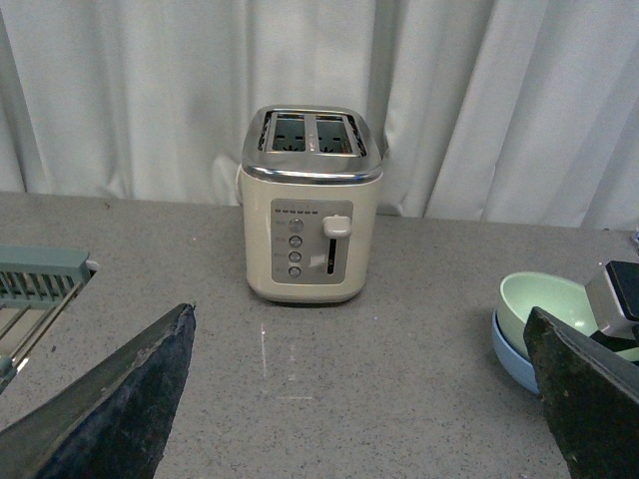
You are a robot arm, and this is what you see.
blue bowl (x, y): (509, 349)
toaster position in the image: (312, 205)
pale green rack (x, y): (40, 280)
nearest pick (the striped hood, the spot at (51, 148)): Not in the image
